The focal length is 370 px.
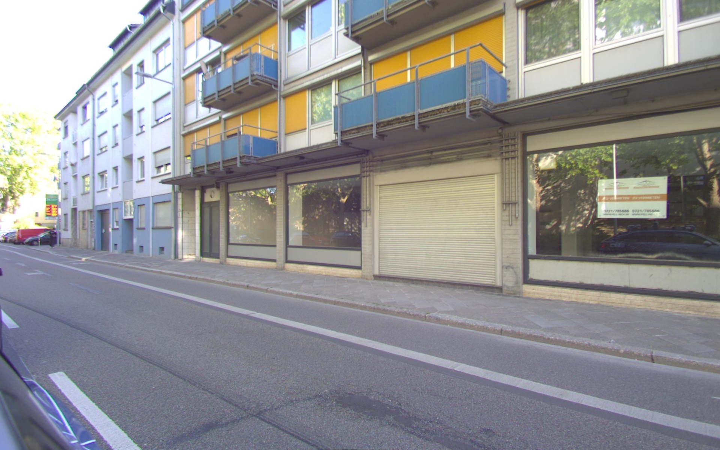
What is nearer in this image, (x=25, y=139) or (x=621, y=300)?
(x=621, y=300)

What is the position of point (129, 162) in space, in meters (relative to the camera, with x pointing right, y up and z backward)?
(-15.07, 3.95, -25.04)

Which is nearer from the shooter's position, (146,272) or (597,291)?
(597,291)

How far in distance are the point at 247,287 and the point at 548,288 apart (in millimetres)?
7417

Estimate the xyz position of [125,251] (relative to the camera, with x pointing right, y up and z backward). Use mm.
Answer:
(-15167, -1781, -24803)

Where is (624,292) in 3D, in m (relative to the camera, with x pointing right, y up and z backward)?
(4.84, -1.20, -6.70)

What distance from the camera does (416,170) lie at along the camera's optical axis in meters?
9.58

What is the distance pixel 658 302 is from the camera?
6.35 m

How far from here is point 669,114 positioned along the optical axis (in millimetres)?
6304

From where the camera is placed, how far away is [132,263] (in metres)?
17.9

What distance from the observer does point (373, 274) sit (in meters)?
10.4

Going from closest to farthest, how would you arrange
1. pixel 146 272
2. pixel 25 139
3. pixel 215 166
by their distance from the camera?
pixel 215 166, pixel 146 272, pixel 25 139

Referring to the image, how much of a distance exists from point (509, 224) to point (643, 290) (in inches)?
98.8

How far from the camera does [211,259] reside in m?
16.6

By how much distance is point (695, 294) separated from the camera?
19.9ft

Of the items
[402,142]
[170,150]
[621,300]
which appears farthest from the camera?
[170,150]

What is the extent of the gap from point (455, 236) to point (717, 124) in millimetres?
4828

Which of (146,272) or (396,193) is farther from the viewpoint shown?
(146,272)

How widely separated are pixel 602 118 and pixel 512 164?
174 cm

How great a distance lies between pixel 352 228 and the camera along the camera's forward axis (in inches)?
857

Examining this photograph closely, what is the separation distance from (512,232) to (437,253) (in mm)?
1895

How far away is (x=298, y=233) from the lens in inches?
532

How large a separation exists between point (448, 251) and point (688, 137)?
481cm
